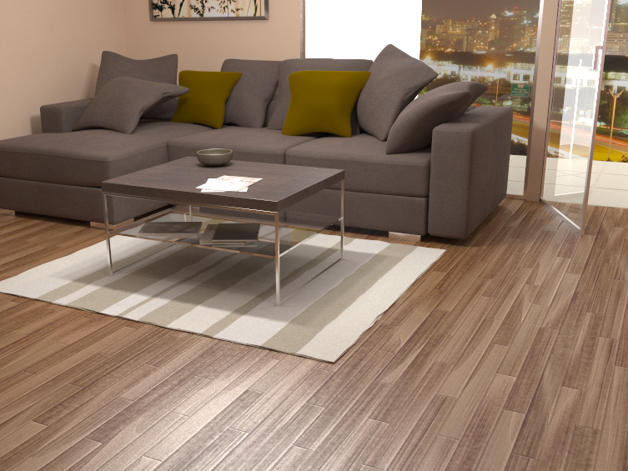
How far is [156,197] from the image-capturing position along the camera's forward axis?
12.9ft

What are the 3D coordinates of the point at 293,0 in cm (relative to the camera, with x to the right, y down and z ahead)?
(-17, -201, 635)

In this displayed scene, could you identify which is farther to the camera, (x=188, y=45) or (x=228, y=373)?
(x=188, y=45)

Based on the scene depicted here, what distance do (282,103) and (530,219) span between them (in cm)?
209

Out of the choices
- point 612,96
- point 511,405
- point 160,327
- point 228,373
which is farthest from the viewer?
point 612,96

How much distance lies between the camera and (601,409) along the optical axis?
282 centimetres

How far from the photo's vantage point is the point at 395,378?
3.05m

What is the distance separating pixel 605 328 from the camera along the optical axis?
3.55 meters

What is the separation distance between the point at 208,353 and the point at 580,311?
187 cm

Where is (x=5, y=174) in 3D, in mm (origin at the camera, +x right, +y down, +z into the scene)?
(-2306, -456, 5427)

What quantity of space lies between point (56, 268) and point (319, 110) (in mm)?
2250

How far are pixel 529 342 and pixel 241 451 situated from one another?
153 cm

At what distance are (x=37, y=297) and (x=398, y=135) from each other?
2428 mm

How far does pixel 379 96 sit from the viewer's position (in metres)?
5.30

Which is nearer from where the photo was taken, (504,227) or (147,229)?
(147,229)

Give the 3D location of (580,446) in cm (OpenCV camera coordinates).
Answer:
(91, 73, 258)

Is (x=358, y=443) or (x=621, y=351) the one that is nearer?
(x=358, y=443)

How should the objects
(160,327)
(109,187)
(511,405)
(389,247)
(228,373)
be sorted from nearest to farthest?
(511,405) → (228,373) → (160,327) → (109,187) → (389,247)

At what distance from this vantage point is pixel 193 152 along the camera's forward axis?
5.42m

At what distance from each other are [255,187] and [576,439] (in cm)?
204

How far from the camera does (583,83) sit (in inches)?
198

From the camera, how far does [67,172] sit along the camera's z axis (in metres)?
5.16

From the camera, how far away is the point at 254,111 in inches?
239
